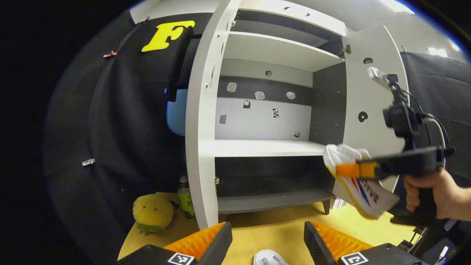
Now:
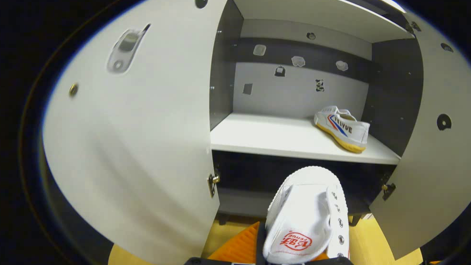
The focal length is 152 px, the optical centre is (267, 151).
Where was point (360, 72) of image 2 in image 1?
[304, 98]
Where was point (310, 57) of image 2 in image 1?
[268, 91]
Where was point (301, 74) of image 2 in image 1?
[262, 105]
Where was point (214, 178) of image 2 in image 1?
[216, 180]
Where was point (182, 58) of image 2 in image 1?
[212, 92]
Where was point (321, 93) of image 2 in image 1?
[277, 119]
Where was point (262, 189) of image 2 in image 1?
[247, 193]
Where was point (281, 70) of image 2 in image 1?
[247, 103]
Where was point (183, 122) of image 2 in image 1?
[210, 132]
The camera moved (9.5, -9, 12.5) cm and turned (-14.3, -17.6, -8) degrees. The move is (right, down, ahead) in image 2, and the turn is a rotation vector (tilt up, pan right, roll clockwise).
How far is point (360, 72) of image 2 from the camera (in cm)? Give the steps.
Same point in image 1: (304, 98)
Lens distortion: too large to triangulate
Estimated depth ≈ 39.4 cm
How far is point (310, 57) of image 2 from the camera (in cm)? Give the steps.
Same point in image 1: (268, 91)
Lens distortion: too large to triangulate
Estimated depth ≈ 39.0 cm
